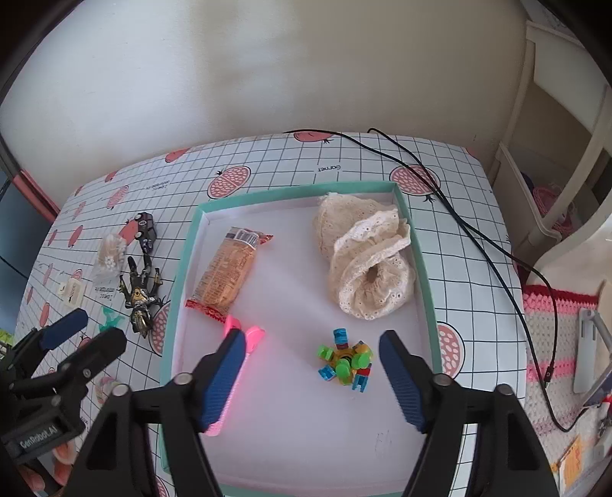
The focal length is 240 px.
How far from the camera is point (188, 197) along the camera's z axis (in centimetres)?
31.5

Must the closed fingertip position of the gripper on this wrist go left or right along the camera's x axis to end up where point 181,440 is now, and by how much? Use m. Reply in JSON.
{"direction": "left", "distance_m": 0.037}

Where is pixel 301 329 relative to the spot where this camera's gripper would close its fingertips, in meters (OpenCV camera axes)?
(-0.008, 0.015, 0.071)

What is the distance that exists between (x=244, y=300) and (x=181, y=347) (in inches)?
3.31

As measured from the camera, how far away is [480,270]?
20.1 cm

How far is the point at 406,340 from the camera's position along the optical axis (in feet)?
0.596

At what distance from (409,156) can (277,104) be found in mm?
267

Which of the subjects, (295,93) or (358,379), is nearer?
(358,379)

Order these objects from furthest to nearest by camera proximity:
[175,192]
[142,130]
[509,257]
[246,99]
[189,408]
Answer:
[142,130], [246,99], [175,192], [509,257], [189,408]

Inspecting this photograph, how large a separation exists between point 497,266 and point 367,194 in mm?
169

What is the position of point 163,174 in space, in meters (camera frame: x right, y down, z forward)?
(-0.287, -0.186, 0.370)

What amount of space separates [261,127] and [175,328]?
1.359 ft

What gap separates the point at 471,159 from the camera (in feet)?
0.915

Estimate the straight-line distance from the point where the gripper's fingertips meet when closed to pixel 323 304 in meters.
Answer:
0.079

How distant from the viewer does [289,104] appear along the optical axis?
36.3 cm

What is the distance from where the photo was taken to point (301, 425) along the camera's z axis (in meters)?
0.162

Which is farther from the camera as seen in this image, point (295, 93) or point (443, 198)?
point (295, 93)

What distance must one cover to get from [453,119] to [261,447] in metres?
0.542

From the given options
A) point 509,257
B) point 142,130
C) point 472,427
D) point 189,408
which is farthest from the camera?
point 142,130

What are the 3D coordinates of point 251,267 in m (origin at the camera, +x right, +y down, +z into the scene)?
(-0.060, -0.002, 0.235)

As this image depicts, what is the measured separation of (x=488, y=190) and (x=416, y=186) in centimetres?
11.8

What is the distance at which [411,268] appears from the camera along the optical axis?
0.190m

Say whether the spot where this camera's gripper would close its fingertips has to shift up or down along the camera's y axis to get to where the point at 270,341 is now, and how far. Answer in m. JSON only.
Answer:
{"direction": "down", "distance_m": 0.027}

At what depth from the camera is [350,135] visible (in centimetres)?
32.7

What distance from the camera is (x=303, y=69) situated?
294 mm

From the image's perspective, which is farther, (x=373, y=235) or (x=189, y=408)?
(x=373, y=235)

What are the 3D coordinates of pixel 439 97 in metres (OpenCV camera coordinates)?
(0.223, -0.297, 0.278)
